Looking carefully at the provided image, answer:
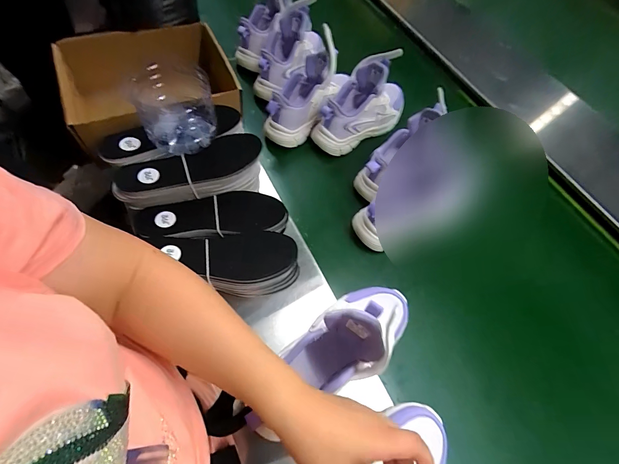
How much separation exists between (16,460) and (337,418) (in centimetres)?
18.9

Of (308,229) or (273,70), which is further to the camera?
(273,70)

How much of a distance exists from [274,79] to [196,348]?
0.57 metres

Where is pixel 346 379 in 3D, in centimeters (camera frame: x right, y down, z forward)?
(3.9, 15.4, 33.3)

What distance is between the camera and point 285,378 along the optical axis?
0.831 ft

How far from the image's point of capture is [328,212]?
1.923 ft

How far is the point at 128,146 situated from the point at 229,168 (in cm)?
15.7

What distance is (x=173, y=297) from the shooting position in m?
0.26

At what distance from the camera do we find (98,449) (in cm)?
15.4

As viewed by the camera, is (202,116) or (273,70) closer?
(202,116)

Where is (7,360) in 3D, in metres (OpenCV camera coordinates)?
(-0.126, 0.054, 0.133)

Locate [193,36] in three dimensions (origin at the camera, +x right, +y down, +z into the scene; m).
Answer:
(-0.221, -0.371, 0.604)

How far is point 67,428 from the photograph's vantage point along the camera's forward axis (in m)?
0.14

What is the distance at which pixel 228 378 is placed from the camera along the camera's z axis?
0.25 meters

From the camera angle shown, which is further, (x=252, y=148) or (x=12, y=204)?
(x=252, y=148)

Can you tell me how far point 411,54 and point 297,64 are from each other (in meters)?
0.46

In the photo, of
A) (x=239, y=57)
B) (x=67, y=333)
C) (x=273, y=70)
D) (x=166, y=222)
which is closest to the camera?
(x=67, y=333)

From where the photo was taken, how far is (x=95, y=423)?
0.511 feet

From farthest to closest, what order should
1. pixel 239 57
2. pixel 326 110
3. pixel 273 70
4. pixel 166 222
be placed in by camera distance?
pixel 239 57, pixel 273 70, pixel 326 110, pixel 166 222

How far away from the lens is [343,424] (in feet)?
0.80

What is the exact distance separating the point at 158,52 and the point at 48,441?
61.6cm

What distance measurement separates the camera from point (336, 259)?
0.56m

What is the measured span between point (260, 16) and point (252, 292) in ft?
2.09
